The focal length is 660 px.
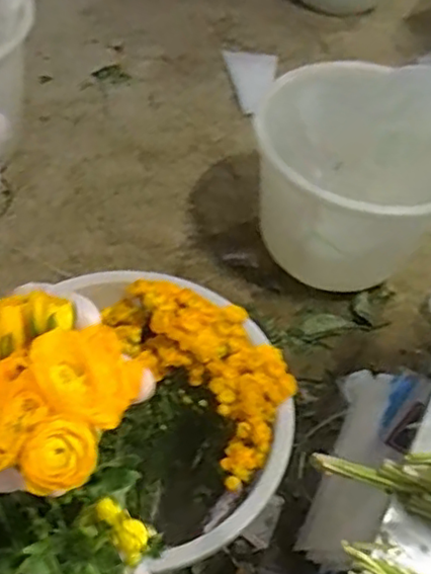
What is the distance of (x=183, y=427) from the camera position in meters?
1.366

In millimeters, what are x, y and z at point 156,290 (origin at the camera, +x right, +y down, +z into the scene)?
(-116, 7, 1280)

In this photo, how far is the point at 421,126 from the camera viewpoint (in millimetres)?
1863

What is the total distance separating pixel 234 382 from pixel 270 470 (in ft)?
0.554

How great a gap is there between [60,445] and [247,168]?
6.374ft

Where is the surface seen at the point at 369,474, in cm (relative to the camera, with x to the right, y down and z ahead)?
(17.4, 21.2, 74.4)

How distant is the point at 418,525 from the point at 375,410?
596 millimetres

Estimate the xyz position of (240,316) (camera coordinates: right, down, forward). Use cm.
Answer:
(4.6, 5.7, 125.6)

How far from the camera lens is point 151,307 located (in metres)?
1.265

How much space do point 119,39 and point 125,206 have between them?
0.962 meters

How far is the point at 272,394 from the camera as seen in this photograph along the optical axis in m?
1.156

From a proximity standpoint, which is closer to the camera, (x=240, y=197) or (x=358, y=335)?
(x=358, y=335)

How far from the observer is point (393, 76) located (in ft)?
5.663

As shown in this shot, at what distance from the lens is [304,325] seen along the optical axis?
1849mm

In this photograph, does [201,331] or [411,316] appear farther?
[411,316]

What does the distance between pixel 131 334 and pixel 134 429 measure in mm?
195

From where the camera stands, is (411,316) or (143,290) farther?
(411,316)

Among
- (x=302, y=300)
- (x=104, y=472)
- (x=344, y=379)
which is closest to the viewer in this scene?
(x=104, y=472)

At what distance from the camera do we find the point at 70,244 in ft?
6.652

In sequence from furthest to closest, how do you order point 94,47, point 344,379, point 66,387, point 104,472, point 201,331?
point 94,47 > point 344,379 > point 201,331 > point 104,472 > point 66,387

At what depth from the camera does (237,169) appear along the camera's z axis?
2130 millimetres

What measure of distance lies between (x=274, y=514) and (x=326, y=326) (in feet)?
1.860

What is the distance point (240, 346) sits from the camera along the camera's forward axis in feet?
4.044
